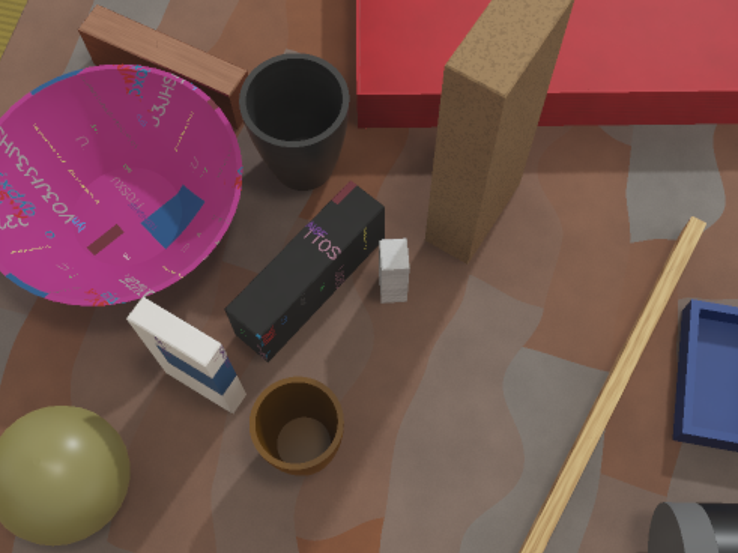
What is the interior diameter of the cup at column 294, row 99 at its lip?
51 mm
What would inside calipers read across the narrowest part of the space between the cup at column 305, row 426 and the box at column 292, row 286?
28 mm
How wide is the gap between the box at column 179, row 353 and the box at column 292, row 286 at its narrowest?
21 mm
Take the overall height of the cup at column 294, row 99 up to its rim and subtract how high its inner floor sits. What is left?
66 mm
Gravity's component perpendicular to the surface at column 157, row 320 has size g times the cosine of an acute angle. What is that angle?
0°
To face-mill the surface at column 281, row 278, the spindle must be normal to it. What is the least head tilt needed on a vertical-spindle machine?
0°
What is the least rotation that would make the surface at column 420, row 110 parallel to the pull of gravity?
0°
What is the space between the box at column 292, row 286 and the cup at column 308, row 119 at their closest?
18 mm
